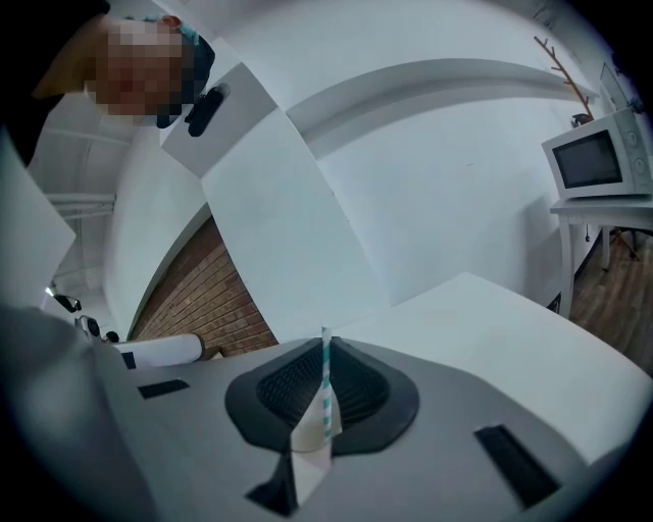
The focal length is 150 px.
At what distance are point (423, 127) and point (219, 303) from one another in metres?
1.302

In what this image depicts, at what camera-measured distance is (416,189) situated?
0.493m

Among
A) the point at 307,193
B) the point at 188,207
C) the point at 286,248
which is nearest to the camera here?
the point at 307,193

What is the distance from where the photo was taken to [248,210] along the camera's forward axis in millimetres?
435

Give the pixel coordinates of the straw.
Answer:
(327,373)

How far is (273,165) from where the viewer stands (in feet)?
1.296

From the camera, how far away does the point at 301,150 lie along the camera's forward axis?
37.4 cm

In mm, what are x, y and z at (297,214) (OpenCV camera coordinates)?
(-83, -122, 406)

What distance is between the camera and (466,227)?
477 millimetres

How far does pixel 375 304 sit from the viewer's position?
15.92 inches

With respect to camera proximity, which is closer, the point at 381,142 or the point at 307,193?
the point at 307,193

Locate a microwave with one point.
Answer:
[597, 153]

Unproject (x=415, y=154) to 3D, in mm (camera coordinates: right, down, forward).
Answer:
(332, -396, 469)

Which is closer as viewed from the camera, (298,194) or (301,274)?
(298,194)

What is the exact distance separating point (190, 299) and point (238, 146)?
0.990 meters

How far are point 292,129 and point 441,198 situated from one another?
56.1cm

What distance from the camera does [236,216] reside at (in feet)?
1.470

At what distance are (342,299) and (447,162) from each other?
2.115 ft

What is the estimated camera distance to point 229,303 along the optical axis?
2.443 ft
